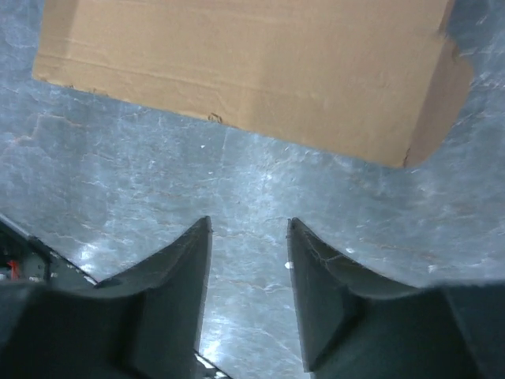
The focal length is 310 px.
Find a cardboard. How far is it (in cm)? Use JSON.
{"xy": [365, 79], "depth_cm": 14.2}
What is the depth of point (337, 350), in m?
0.07
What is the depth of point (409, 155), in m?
0.14
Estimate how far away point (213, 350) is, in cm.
33.0
